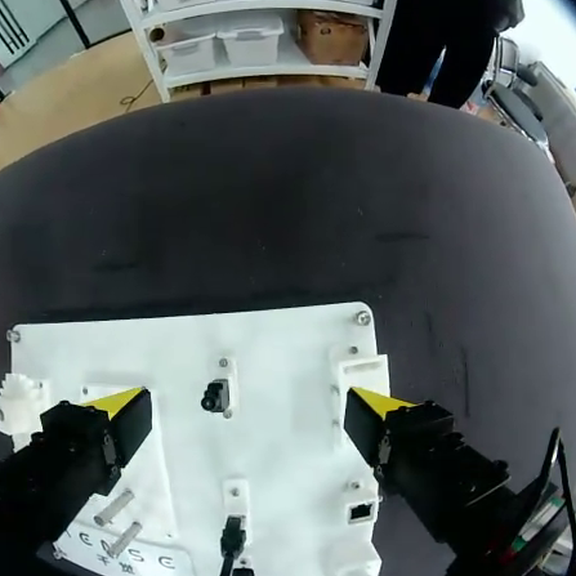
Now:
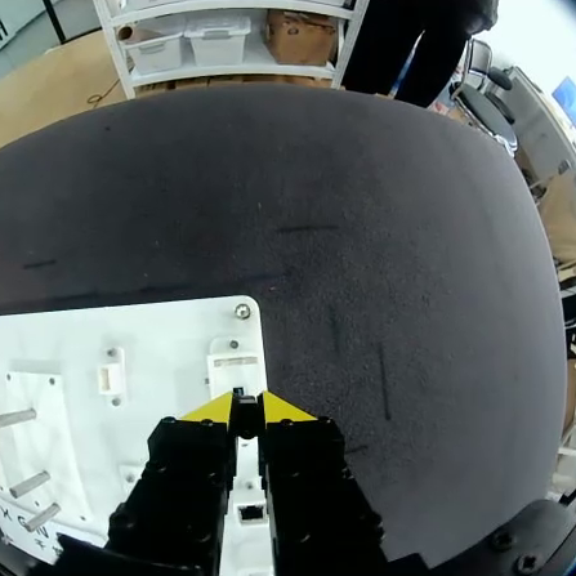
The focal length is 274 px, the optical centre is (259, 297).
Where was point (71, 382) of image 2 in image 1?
[167, 394]
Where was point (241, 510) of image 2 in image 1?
[352, 510]
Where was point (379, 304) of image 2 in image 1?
[463, 310]
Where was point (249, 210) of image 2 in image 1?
[350, 218]
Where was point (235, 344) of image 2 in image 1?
[354, 350]
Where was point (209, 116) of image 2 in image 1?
[293, 119]
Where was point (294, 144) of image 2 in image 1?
[380, 154]
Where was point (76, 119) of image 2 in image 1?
[140, 114]
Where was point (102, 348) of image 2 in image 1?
[211, 358]
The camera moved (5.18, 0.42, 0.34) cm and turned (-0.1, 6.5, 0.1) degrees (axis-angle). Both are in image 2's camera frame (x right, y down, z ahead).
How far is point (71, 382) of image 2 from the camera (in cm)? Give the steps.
Match in image 1: (167, 394)
Lens distortion: too large to triangulate
Estimated depth ≈ 14.6 cm
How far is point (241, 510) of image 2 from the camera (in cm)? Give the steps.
Match in image 1: (352, 510)
Lens distortion: too large to triangulate
Estimated depth ≈ 12.2 cm
